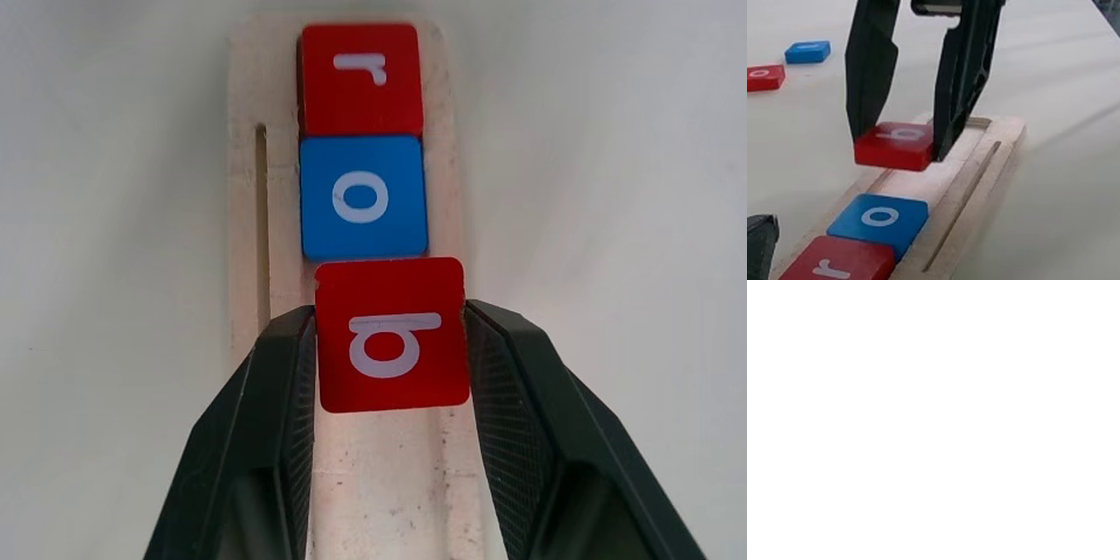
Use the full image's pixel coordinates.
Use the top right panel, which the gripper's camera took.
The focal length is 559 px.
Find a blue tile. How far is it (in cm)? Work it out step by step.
Location: (808, 50)
Endpoints: (784, 52), (830, 52)
Size in pixels = 830 − 784 = 46 px
Actual size ≈ 3.8 cm
Depth = focal length × actual size ÷ size in pixels = 559 × 3.8 ÷ 46 = 46.2 cm
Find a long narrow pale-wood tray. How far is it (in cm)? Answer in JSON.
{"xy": [955, 215], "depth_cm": 24.0}
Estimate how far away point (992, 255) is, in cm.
21.9
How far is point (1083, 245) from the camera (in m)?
0.221
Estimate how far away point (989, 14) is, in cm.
21.5
